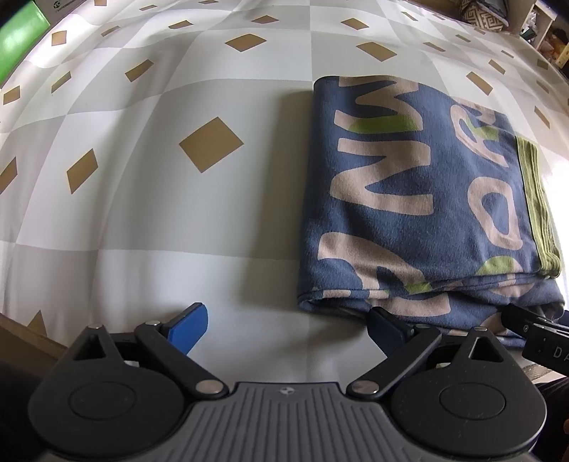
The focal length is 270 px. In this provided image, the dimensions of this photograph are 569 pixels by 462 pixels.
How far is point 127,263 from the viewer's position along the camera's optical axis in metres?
0.168

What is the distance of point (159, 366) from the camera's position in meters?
0.071

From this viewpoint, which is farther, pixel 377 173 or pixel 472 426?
pixel 377 173

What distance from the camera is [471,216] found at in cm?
14.7

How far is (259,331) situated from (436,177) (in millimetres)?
154

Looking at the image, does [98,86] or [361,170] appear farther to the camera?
[98,86]

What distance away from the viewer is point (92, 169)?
22.0 centimetres

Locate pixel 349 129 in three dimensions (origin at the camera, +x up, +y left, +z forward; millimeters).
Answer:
(88, -48, 183)

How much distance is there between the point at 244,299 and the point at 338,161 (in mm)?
108

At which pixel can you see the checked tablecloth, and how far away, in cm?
[142,213], 18.2 cm

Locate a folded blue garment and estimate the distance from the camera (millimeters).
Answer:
(420, 198), 155 millimeters

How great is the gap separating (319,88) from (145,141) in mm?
167

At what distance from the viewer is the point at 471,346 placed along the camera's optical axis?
70 millimetres

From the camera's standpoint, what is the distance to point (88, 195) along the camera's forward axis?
208 millimetres

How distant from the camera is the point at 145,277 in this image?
0.537ft

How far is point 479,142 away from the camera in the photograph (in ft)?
0.590

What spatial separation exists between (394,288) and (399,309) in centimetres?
1.5

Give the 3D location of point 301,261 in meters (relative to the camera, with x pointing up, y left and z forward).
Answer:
(-0.009, -0.009, 0.154)

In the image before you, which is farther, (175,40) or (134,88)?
(175,40)
